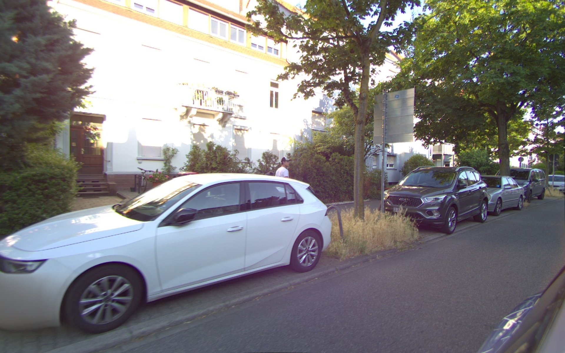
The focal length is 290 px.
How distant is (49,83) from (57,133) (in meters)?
7.91

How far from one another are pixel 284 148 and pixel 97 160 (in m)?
11.1

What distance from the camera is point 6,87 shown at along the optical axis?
17.9 ft

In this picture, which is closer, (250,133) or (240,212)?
(240,212)

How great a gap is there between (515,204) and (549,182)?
1383 cm

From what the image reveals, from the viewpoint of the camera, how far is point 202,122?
644 inches

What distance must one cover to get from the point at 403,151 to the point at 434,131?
13558 mm

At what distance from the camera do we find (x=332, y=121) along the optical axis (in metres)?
19.0

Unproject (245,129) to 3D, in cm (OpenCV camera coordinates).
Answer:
(-209, -264, 1843)

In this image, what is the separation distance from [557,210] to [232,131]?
611 inches

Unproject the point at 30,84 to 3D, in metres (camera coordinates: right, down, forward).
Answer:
(-4.36, -1.50, 5.13)

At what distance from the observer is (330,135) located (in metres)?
19.4

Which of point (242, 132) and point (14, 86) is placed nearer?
point (14, 86)

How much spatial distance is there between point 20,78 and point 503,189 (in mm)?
13972

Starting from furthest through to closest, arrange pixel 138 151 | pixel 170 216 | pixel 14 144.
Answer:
pixel 138 151 > pixel 14 144 > pixel 170 216

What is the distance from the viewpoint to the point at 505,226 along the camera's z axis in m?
8.17

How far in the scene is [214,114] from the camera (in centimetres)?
1677

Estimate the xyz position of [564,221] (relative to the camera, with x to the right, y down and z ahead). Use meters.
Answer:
(8.69, 1.43, 8.89)

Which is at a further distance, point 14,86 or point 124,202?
point 14,86

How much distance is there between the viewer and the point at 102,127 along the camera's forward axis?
14152 millimetres

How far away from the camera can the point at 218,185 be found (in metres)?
3.65

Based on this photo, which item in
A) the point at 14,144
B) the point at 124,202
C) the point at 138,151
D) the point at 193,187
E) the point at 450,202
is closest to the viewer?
the point at 193,187

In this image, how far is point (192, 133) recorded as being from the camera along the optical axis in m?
16.0
